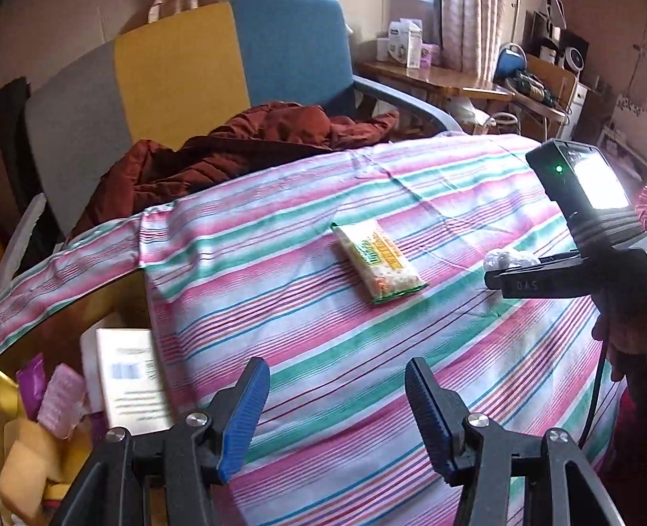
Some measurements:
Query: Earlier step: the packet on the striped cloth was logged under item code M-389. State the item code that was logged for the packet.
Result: The packet was logged under item code M-389.
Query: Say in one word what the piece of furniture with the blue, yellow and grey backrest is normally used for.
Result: Sitting
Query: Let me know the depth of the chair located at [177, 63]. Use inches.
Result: 25.3
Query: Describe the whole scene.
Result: A table covered with a striped pink, green, blue and white cloth has a small packet lying on it, with black gripper jaws in the foreground and another handheld black device at the right. A container of assorted items sits at the lower left. Behind the table are a seat with a dark reddish-brown cloth on it and a wooden desk holding various things.
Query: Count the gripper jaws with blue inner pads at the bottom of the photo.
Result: There are two gripper jaws with blue inner pads.
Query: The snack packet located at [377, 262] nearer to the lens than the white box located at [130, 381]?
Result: no
